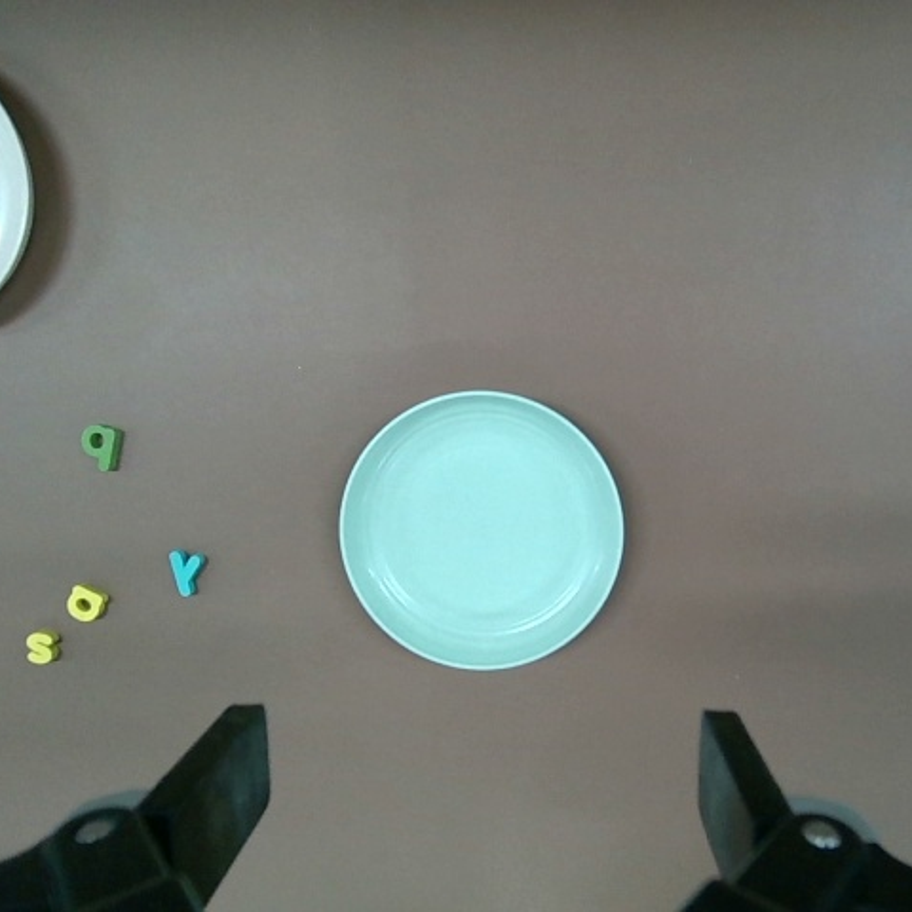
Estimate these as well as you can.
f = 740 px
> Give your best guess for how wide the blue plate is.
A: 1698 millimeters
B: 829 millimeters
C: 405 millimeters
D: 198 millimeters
D
